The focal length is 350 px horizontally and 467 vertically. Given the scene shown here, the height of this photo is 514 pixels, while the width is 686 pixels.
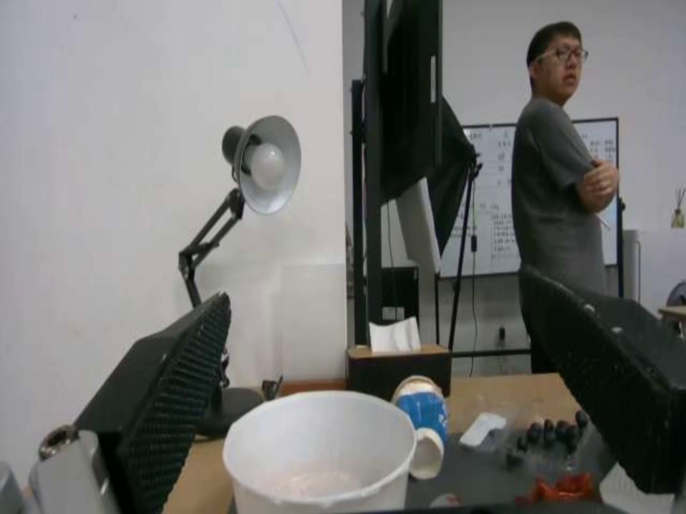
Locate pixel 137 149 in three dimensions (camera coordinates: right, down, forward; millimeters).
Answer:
(-480, -188, 812)

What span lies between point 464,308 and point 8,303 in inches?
111.95

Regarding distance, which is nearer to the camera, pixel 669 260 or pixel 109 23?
pixel 109 23

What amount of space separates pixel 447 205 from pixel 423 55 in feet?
2.218

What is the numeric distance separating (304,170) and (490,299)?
8.450 ft

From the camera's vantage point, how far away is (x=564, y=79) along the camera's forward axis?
1300 mm

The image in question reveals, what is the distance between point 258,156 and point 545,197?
115.4 centimetres

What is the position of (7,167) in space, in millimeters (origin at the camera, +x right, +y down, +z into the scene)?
(-779, -157, 800)

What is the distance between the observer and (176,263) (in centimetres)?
82.5

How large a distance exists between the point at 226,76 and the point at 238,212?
0.332 m

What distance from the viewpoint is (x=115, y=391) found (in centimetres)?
7.7

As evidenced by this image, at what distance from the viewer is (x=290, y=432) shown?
19.06 inches

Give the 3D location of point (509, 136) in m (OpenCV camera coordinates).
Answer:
(1.293, -0.700, 2.685)

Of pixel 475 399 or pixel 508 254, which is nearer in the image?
pixel 475 399

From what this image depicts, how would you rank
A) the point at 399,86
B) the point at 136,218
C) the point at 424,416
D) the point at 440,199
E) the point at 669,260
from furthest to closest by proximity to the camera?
1. the point at 669,260
2. the point at 440,199
3. the point at 399,86
4. the point at 136,218
5. the point at 424,416

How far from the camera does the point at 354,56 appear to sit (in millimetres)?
2808

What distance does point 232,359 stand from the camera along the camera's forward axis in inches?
32.97

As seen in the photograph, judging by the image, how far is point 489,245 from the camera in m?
2.700

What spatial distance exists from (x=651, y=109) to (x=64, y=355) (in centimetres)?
385.9

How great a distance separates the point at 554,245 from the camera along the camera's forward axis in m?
1.274

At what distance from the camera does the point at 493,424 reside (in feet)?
1.979

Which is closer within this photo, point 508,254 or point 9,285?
point 9,285

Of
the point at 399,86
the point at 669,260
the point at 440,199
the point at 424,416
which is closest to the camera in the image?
the point at 424,416
